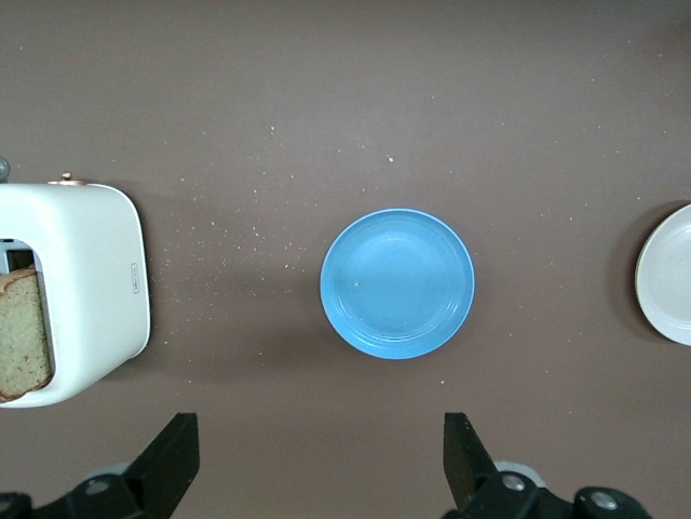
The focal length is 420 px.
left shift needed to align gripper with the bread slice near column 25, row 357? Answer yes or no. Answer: yes
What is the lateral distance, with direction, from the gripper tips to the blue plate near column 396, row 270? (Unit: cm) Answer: right 7.2 cm
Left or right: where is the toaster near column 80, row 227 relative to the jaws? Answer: left
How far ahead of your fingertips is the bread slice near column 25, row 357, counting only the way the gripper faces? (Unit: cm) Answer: 21.2 cm
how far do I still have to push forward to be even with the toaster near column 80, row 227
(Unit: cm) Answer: 26.1 cm
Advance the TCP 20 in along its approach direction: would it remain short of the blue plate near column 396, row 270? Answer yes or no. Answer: no
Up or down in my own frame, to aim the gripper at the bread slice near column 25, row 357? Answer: down
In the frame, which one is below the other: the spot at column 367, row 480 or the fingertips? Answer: the spot at column 367, row 480
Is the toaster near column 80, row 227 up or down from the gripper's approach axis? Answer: up
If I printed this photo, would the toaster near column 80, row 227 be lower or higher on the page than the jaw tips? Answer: higher
